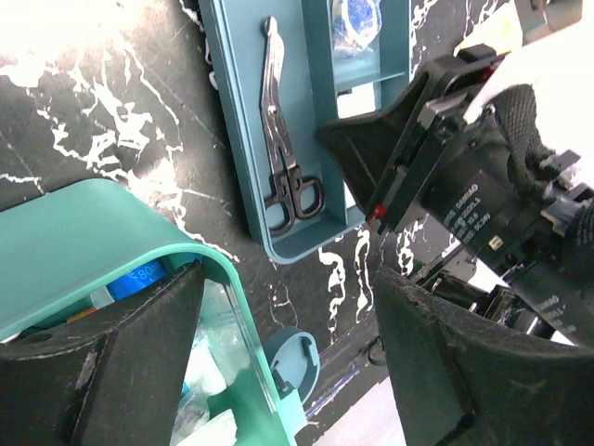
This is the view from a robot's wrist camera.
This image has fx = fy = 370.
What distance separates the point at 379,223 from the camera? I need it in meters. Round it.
0.21m
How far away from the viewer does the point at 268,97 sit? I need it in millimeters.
243mm
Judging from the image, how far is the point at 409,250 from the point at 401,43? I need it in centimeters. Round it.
23cm
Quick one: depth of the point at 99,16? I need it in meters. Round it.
0.18m
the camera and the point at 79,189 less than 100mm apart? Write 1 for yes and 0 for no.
0
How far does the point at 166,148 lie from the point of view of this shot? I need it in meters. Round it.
0.22m
